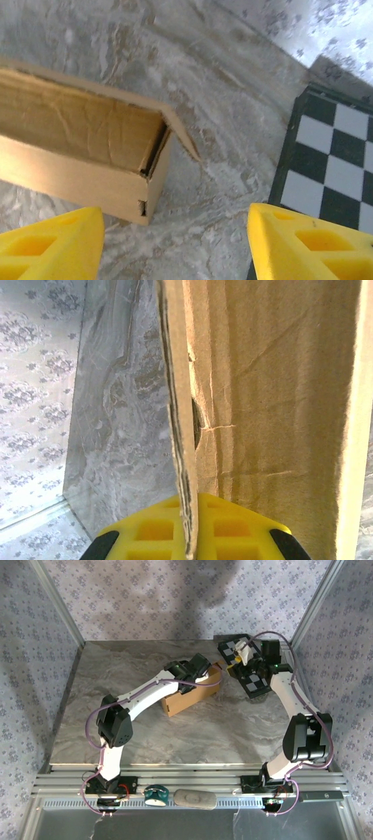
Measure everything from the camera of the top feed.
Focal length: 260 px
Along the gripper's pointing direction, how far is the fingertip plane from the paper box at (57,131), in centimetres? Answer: approximately 7.6 centimetres
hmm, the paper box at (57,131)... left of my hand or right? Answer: left
